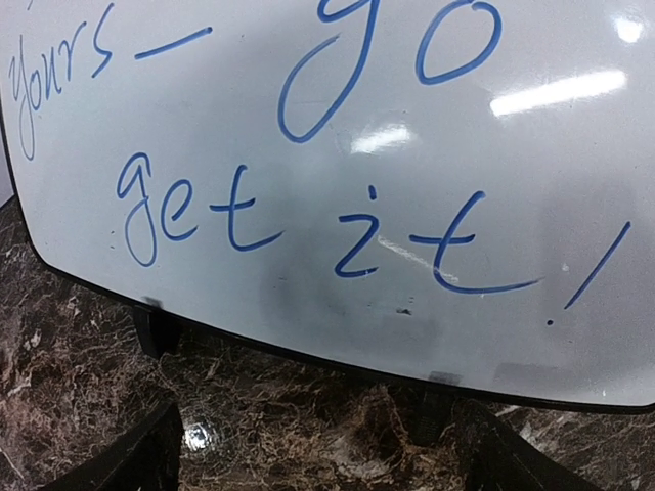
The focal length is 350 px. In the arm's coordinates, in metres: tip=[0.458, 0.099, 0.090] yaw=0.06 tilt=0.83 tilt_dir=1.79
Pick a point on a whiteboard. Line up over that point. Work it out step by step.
Whiteboard: at (399, 188)
Going straight down, the gripper lands at: (345, 404)
Offset right in the image ≈ 0.027 m
Offset up in the image ≈ 0.069 m
Image right, in the arm's axes = (cos(yaw), sin(yaw)) = (cos(0.06), sin(0.06)) = (0.998, 0.060)
Image up, in the arm's axes = (-sin(yaw), cos(yaw)) = (-0.060, 0.998)
Move = offset right · image right + offset up · image up = 0.027 · (0.998, 0.060) + 0.069 · (-0.060, 0.998) = (0.023, 0.070) m
Goal = tip + move = (0.458, 0.099) + (0.023, 0.070) = (0.481, 0.169) m
Length of the move = √(0.023² + 0.070²) = 0.074 m
Lined up before the move (within 0.02 m)? 0.074 ≥ 0.02, so no
